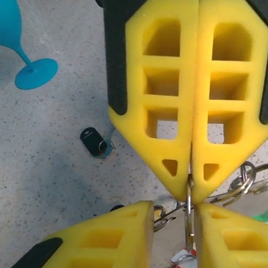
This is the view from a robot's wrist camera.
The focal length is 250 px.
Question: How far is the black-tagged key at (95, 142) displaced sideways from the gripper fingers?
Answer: 9.7 cm to the left

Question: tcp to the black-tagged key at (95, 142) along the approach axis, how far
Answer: 18.9 cm

